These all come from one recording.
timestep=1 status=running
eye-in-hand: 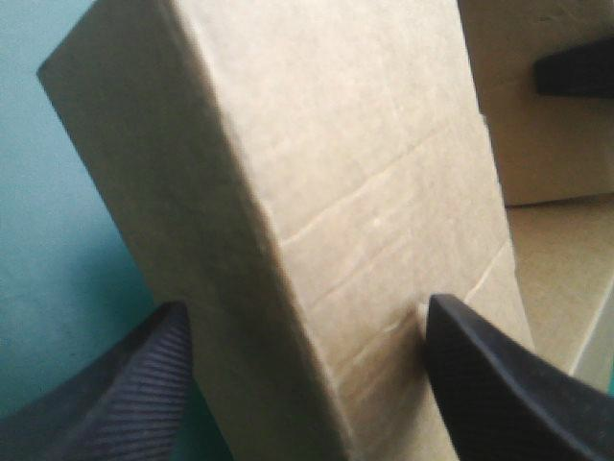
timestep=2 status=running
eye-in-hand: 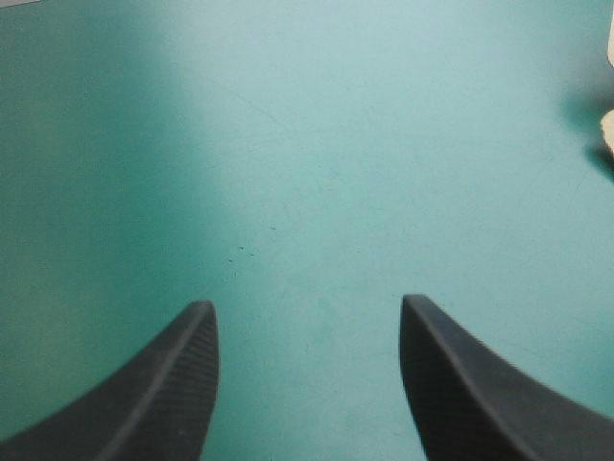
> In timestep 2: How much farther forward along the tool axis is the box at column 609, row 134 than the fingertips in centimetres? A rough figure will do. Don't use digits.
twenty-six centimetres
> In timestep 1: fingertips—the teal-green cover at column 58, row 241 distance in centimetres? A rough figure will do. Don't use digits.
twenty-four centimetres
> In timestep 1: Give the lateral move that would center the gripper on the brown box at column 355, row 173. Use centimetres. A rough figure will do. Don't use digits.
one centimetre right
